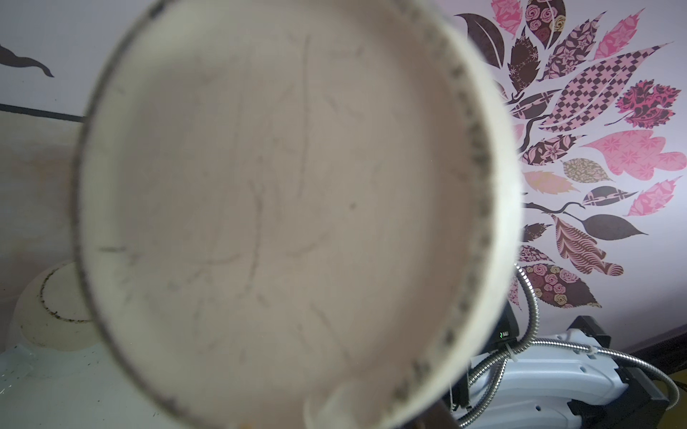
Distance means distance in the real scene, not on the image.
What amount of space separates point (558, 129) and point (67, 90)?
98.2 cm

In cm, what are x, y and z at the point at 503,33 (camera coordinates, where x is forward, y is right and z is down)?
(55.5, 36.1, -37.1)

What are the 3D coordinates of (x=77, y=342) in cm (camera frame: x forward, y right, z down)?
(22.2, -24.9, 11.9)

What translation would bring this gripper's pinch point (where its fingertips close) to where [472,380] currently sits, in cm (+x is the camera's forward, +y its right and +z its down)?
(15.8, 13.3, 12.3)

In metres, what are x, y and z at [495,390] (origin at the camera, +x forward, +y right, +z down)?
(0.259, 0.159, 0.188)

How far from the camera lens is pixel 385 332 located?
6.3 centimetres

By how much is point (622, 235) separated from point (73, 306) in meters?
0.869

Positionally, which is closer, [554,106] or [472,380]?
[472,380]

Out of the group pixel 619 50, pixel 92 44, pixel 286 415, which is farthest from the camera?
pixel 619 50

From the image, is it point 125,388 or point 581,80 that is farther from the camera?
point 581,80

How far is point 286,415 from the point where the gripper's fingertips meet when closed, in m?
0.037

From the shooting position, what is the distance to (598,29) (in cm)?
48.4

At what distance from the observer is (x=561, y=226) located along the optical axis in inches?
21.20

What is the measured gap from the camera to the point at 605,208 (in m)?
0.503

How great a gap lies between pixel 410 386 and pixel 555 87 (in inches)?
27.28

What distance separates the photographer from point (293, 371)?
61 millimetres

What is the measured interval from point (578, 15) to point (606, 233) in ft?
1.406

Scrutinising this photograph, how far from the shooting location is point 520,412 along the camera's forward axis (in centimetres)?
31.0

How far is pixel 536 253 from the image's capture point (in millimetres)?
563

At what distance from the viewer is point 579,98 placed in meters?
0.506

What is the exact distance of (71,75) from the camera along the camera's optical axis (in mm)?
433

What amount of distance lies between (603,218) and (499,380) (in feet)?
1.566

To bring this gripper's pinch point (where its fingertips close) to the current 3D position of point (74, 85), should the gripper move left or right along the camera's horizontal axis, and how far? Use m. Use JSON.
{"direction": "left", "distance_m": 0.505}

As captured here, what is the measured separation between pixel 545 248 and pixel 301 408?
0.684m

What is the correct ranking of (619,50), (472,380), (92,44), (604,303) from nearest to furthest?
(472,380) < (92,44) < (619,50) < (604,303)

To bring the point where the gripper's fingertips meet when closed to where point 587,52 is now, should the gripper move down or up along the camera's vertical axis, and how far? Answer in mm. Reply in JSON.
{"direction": "up", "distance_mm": 344}

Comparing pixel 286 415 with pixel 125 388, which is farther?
pixel 125 388
